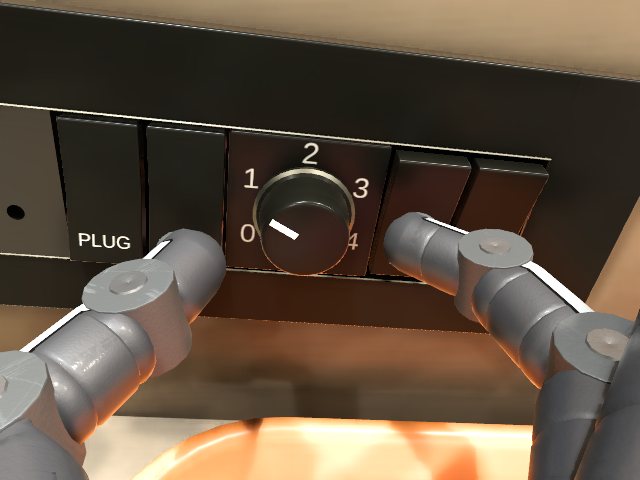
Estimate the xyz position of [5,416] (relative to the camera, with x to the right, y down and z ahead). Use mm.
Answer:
(-50, 28, 81)

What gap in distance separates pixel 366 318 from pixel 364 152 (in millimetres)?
62

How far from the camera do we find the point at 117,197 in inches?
5.77

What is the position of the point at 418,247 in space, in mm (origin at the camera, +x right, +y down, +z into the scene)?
(24, 2, 123)

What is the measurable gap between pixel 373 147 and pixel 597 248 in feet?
0.275

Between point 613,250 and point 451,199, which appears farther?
point 613,250

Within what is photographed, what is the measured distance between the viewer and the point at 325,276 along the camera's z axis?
16.6 cm

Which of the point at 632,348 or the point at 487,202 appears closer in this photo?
the point at 632,348

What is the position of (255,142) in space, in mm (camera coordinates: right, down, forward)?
(-18, -27, 141)

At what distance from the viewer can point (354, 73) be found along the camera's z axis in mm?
133

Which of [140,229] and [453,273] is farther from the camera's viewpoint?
[140,229]

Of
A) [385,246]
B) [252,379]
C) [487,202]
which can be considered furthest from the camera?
[252,379]

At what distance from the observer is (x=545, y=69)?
0.135m

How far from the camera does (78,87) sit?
0.430 feet

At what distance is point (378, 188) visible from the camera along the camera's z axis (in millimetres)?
150

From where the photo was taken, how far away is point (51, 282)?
0.163 m

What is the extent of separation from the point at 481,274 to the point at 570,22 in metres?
0.077

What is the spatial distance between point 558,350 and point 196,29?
106mm

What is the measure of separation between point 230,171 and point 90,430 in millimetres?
76

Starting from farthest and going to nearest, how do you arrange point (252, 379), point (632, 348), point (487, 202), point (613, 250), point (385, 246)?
1. point (252, 379)
2. point (613, 250)
3. point (487, 202)
4. point (385, 246)
5. point (632, 348)

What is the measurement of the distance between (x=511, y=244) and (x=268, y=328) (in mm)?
101

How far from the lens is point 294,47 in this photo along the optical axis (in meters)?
0.129

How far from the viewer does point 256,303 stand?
6.75 inches
